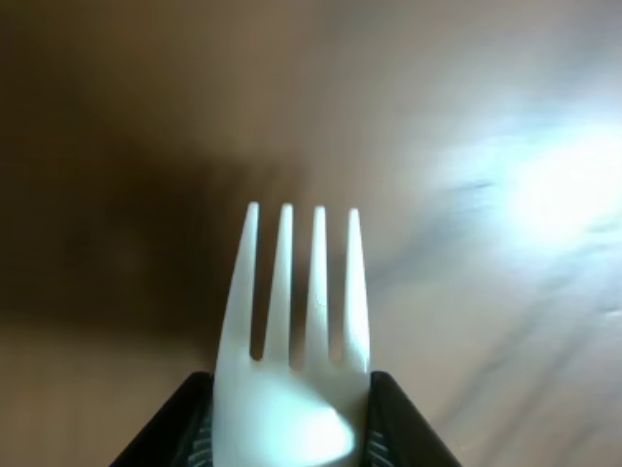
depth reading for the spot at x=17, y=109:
0.089 metres
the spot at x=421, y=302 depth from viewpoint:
0.113 metres
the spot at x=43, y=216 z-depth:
0.098 metres
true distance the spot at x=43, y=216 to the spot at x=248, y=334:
0.045 metres
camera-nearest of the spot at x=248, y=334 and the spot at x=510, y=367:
the spot at x=248, y=334
